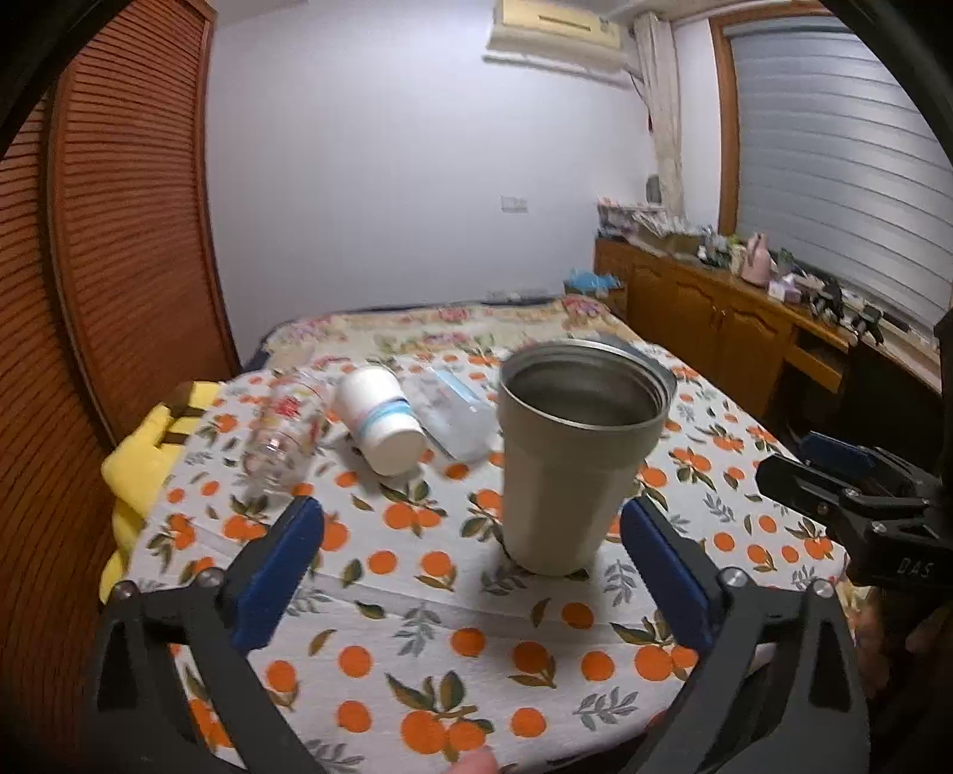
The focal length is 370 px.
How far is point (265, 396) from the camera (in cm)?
40.7
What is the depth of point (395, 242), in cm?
202.3
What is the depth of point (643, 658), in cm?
16.0
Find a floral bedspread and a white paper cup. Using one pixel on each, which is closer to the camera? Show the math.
Floral bedspread: at (415, 649), depth ~ 17.3 cm
White paper cup: at (372, 404), depth ~ 29.6 cm
Comparison: 17.3 < 29.6
Answer: floral bedspread
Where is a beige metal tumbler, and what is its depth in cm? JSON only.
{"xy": [584, 409], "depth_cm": 21.7}
